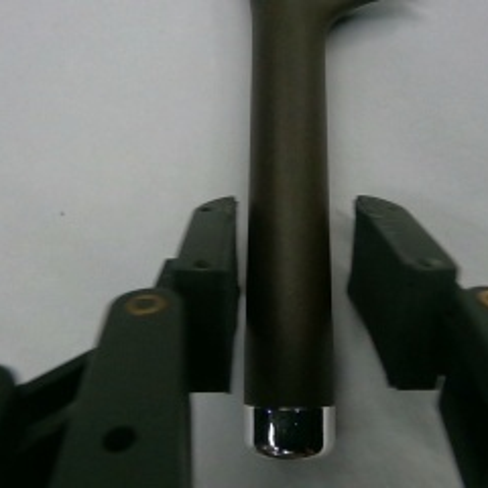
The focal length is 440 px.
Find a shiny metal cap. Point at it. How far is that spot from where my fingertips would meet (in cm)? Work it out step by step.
Where the fingertips would meet: at (298, 277), depth ≈ 11.2 cm
Shiny metal cap: at (289, 432), depth ≈ 8.0 cm
Forward = object depth - fingertip depth = 8.0 - 11.2 = -3.2 cm
Right of the fingertips ≈ -0.4 cm
Down from the fingertips ≈ 2.6 cm
Straight-line distance = √(forward² + right² + down²) = √((-3.2)² + (-0.4)² + 2.6²) = 4.1 cm
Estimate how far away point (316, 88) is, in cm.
9.9
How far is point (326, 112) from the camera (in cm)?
11.0
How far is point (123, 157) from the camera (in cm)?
11.8
